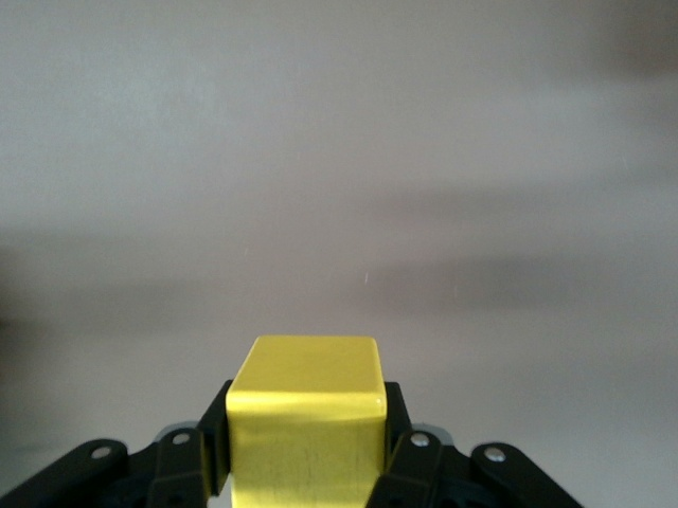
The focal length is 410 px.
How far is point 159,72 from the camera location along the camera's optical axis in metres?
0.382

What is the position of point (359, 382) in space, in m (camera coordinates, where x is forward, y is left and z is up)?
(0.138, -0.006, -0.043)

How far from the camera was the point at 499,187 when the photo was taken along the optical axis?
411mm

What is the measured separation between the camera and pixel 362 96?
1.271 feet

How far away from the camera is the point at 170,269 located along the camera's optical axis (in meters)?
0.436

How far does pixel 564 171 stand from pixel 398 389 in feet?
1.160

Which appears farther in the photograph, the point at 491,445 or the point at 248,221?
the point at 248,221

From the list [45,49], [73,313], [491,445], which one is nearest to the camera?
[491,445]

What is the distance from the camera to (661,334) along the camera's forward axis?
454 mm

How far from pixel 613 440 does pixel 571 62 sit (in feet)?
1.433

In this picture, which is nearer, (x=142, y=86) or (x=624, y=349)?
(x=142, y=86)

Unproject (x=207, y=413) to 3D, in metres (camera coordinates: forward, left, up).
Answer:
(0.132, 0.044, -0.051)

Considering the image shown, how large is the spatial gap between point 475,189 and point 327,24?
210mm

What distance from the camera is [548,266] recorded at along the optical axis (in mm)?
433

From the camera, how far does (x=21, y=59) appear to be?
0.380m

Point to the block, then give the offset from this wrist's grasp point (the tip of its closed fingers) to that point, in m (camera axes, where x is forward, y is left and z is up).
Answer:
(308, 398), offset (-0.034, 0.000, 0.014)

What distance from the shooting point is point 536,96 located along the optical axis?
15.23 inches

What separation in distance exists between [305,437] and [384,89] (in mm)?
338
